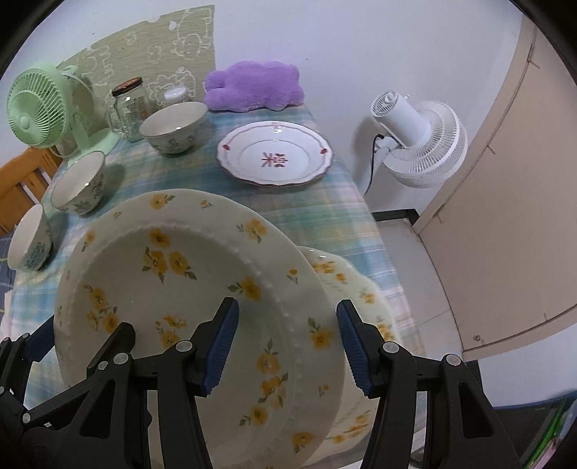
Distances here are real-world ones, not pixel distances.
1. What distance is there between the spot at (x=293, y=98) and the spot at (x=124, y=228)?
472 mm
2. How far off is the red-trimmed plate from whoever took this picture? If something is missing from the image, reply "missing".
345 mm
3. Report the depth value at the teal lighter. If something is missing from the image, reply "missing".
missing
